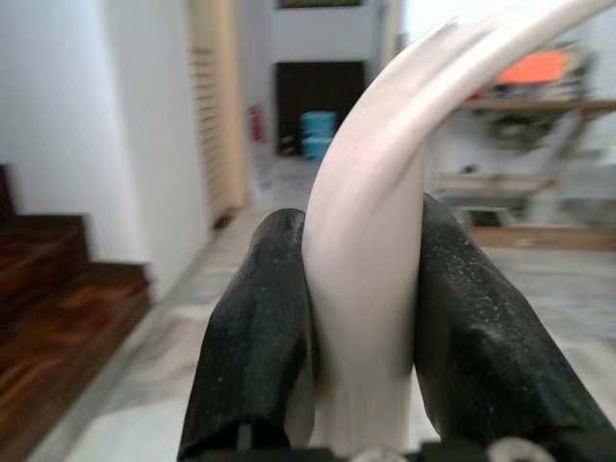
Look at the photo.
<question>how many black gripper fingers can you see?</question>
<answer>There are two black gripper fingers.</answer>
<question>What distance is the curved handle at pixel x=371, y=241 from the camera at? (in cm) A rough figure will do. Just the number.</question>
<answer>6</answer>
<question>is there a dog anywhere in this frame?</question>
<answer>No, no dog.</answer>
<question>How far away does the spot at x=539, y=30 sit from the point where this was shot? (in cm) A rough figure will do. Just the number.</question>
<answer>8</answer>
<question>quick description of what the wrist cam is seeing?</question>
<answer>A pale, curved, handle-like object is held between two black gripper fingers, with a blurry room with white walls, a light floor and dark wooden steps behind it.</answer>
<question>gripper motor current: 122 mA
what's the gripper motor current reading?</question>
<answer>122 mA</answer>
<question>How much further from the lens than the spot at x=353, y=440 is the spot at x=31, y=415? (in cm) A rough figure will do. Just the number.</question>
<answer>71</answer>
